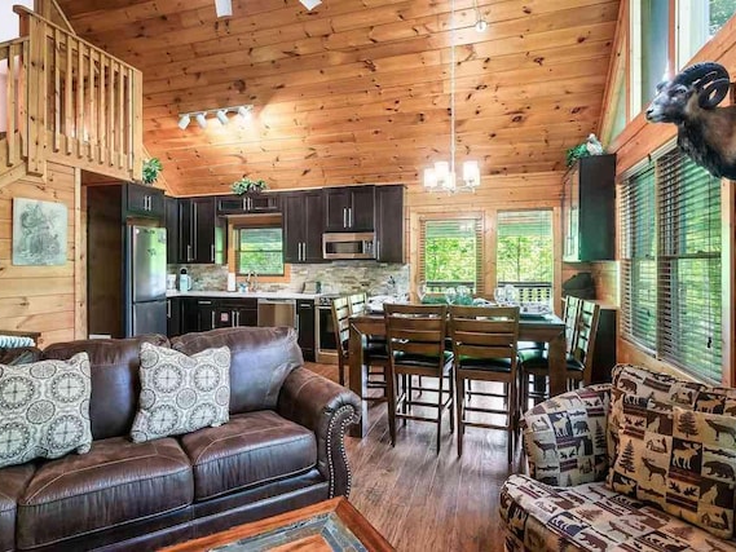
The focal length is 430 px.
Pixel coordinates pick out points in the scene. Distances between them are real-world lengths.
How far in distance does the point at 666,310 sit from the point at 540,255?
263 cm

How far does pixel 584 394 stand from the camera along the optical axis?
2.06 metres

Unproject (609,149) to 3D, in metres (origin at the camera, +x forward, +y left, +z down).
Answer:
(4.32, -2.36, -1.24)

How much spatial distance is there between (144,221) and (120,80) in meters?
1.69

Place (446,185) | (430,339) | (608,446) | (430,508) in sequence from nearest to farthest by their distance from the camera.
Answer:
(608,446) → (430,508) → (430,339) → (446,185)

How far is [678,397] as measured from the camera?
5.89ft

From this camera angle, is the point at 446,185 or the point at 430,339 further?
the point at 446,185

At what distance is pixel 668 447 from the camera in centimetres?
168

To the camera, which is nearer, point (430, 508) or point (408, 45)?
point (430, 508)

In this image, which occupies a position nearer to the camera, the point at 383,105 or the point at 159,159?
the point at 383,105

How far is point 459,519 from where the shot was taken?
227 cm

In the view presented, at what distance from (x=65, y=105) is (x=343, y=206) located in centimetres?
320

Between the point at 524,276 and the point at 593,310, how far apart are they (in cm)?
262

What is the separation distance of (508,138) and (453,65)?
1.17 m

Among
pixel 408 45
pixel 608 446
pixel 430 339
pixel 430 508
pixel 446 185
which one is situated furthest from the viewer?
pixel 408 45

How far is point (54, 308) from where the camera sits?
13.1 feet

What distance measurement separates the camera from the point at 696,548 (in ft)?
4.65

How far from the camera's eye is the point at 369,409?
4.00 m

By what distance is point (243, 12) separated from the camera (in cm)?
436

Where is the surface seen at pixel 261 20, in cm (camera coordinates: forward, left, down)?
(439, 109, -262)

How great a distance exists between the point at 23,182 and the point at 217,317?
2.96m

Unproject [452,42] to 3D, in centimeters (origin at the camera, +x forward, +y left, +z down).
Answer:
(429, -82, -230)

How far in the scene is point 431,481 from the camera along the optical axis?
105 inches
